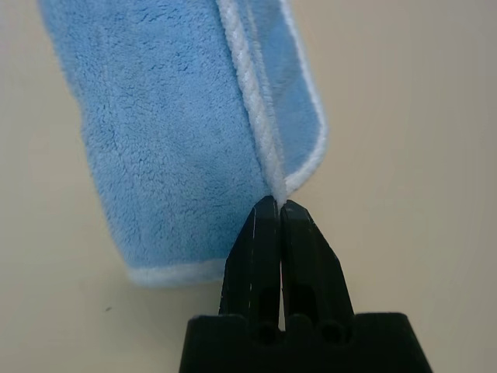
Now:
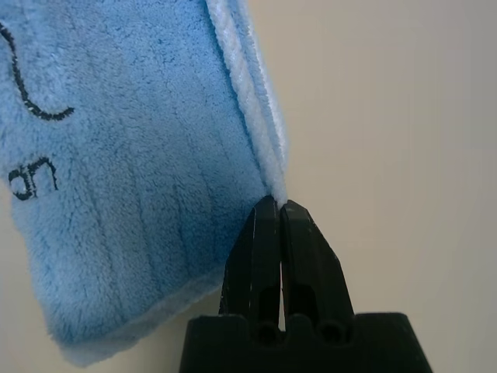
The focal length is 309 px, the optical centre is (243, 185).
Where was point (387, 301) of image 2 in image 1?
[420, 291]
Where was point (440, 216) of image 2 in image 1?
[474, 221]
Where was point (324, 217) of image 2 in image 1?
[360, 202]
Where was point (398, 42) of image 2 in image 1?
[428, 66]
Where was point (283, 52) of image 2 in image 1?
[329, 69]
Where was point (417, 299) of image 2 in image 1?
[451, 297]
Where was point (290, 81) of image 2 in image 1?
[334, 91]
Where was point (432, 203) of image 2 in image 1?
[464, 208]
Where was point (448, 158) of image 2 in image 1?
[481, 169]
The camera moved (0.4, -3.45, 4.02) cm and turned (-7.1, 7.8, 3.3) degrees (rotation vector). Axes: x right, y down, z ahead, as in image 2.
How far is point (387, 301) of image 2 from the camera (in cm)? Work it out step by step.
In image 1: (420, 291)
Lens distortion: small
Without the rotation = (420, 291) rotated by (7.1, -7.8, -3.3) degrees = (368, 236)
Shift in y = 236 - 301 = -65 px
Pixels from centre = 236 - 185 = 51 px
Depth = (focal length * move down - pixels from centre * move ahead) / shift = (309 * (-3.45) - 51 * 4.02) / (-65) = (-1066.05 - 205.02) / (-65) = -1271.07 / (-65) = 19.6 cm
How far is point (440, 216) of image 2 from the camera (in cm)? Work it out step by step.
In image 1: (474, 221)
Lens distortion: small
Without the rotation = (474, 221) rotated by (7.1, -7.8, -3.3) degrees = (414, 170)
Shift in y = 170 - 216 = -46 px
Pixels from centre = 170 - 185 = -15 px
Depth = (focal length * move down - pixels from centre * move ahead) / shift = (309 * (-3.45) - (-15) * 4.02) / (-46) = (-1066.05 - (-60.3)) / (-46) = -1005.75 / (-46) = 21.9 cm
